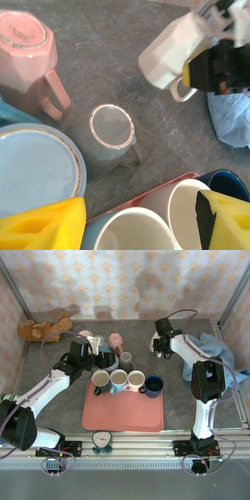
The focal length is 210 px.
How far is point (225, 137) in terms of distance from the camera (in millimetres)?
440

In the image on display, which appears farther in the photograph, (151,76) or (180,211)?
(151,76)

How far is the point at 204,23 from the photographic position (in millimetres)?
287

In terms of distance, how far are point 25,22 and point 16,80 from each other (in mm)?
59

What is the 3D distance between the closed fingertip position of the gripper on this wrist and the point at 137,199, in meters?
0.213

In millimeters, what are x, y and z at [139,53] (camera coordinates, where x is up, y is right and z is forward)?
(159, 33, 455)

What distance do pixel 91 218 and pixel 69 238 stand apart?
0.671ft

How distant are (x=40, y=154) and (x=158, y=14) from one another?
52.8cm

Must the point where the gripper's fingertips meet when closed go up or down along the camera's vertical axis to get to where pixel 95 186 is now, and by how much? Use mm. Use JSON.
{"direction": "down", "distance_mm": 50}

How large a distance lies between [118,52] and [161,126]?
176mm

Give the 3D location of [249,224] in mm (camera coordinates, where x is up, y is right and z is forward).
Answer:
(-35, 43, 68)

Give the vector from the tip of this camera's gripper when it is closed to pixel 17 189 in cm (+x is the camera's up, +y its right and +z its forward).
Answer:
(-1.9, -9.6, 8.1)

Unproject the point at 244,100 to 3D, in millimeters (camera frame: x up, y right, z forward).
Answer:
(52, 249, 412)

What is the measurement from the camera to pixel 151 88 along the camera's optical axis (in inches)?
16.70

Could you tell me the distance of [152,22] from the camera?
0.534 m

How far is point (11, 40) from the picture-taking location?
0.649 ft

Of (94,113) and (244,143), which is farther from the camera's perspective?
(244,143)

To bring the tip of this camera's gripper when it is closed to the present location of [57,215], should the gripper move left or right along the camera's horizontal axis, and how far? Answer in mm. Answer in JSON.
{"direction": "left", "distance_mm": 31}

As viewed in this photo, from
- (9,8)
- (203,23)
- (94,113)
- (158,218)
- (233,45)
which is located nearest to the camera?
(158,218)

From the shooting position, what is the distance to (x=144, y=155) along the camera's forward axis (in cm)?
34.6

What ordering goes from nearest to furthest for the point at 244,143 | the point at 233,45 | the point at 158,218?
the point at 158,218, the point at 233,45, the point at 244,143

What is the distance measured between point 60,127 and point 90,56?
0.158 m

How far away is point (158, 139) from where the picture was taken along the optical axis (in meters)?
0.374

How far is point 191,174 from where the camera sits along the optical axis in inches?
14.19

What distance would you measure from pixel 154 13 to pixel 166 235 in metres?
0.552

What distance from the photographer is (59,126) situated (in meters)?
0.302
